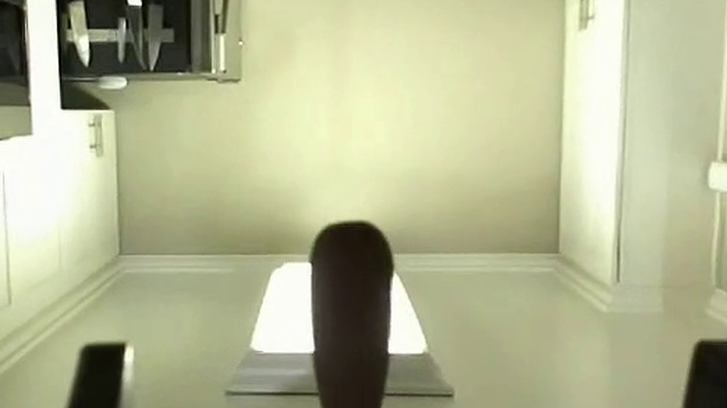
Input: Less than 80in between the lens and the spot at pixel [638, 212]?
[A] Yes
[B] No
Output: [B] No
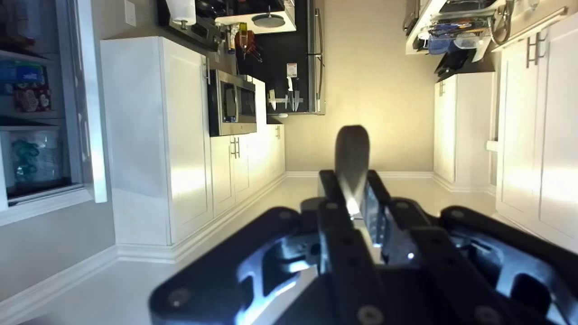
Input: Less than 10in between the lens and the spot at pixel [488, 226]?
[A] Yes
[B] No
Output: [A] Yes
